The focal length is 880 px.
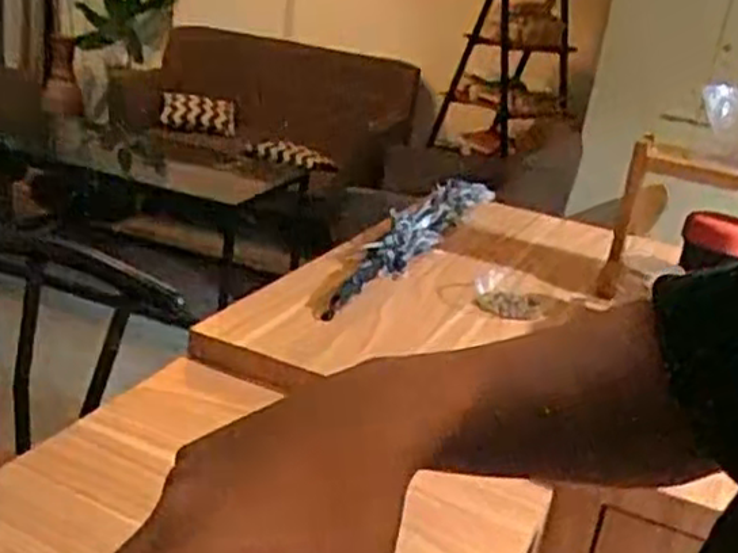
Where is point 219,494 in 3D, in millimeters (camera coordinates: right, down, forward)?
(-60, 87, 350)

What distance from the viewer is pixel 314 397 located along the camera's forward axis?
377 millimetres

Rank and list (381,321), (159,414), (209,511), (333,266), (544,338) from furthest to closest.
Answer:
(333,266) > (381,321) > (159,414) > (544,338) > (209,511)

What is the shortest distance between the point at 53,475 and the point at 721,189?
2.746 feet

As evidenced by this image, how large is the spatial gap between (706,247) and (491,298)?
273 millimetres

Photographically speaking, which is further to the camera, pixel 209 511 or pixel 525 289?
pixel 525 289

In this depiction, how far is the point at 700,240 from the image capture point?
1.113 meters

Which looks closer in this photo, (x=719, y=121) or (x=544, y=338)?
(x=544, y=338)

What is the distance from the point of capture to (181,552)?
1.093 feet

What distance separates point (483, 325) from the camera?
104.3 cm

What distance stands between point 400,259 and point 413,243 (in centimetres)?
4.2

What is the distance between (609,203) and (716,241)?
1.800m

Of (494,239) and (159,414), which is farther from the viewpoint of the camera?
(494,239)

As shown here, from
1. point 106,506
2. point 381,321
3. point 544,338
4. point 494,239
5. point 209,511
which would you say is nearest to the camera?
point 209,511

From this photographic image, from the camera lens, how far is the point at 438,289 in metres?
1.118

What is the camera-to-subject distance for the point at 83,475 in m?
0.712

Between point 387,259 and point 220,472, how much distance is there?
0.803m

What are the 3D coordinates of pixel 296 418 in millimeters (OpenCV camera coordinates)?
(-30, 60, 370)

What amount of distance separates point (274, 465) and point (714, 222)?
35.16 inches

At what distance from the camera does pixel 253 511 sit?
34.5 centimetres

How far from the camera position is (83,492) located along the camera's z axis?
691mm

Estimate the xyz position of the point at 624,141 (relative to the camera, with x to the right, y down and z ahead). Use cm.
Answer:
(80.6, -42.6, 283.7)

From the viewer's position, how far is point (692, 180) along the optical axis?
3.605ft
